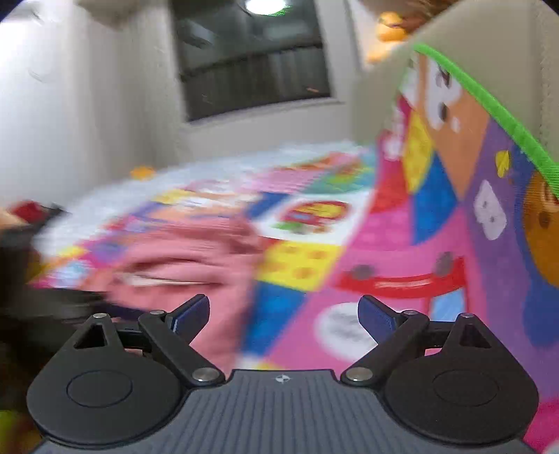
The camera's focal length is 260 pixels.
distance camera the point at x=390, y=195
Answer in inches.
16.1

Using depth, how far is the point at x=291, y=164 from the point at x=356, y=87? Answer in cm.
57.4

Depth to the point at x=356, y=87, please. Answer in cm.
104.8

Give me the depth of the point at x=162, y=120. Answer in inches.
82.0

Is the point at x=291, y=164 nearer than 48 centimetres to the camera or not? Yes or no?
no

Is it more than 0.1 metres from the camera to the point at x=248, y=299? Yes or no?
yes

